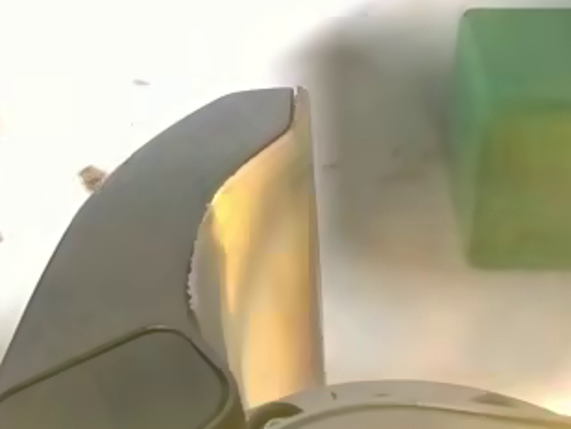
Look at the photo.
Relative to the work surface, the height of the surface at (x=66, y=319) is 9 cm.
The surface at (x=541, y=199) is 4 cm above the work surface.
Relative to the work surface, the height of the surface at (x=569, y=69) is 3 cm.
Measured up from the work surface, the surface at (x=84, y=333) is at 9 cm.
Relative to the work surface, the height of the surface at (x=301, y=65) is 0 cm.
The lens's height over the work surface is 15 cm.
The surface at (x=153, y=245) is 8 cm above the work surface.
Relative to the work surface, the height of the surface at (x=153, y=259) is 8 cm.
